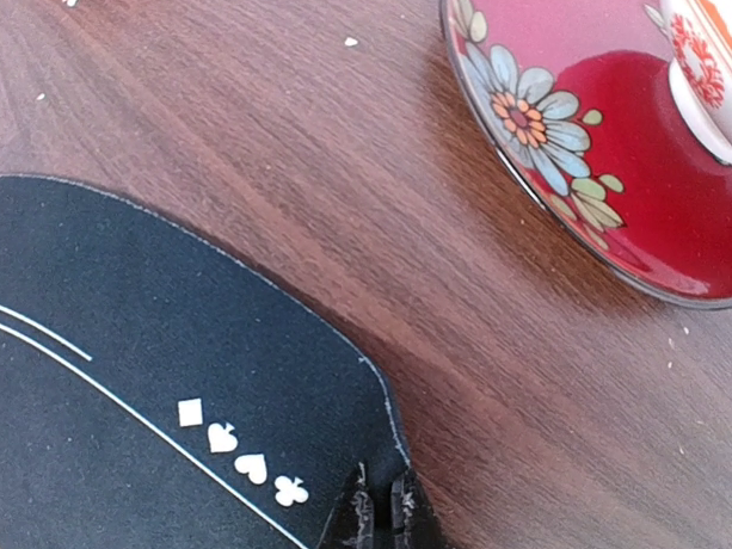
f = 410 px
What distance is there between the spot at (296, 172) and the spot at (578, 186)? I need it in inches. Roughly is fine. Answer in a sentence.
I get 3 inches.

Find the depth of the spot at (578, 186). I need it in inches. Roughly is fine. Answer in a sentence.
That's 4 inches.

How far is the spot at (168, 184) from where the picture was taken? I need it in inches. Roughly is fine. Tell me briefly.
Approximately 4 inches.

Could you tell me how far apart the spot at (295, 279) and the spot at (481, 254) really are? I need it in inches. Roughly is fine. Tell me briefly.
~2 inches

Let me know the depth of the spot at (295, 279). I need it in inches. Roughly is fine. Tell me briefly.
Estimated at 4 inches.

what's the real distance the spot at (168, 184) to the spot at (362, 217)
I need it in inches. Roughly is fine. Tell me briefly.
Roughly 2 inches in a straight line.

